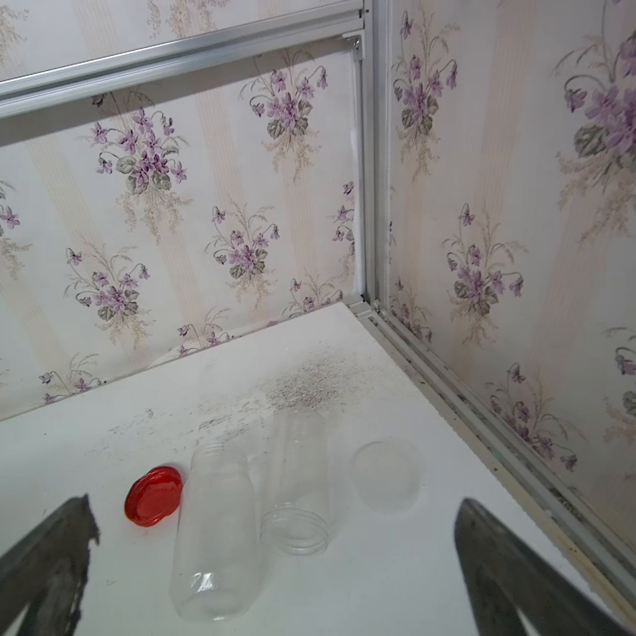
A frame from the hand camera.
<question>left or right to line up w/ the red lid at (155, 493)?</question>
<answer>left</answer>
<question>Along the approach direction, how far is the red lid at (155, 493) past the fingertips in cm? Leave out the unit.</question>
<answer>21.9</answer>
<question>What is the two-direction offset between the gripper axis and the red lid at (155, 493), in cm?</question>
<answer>left 13.5, down 26.6</answer>
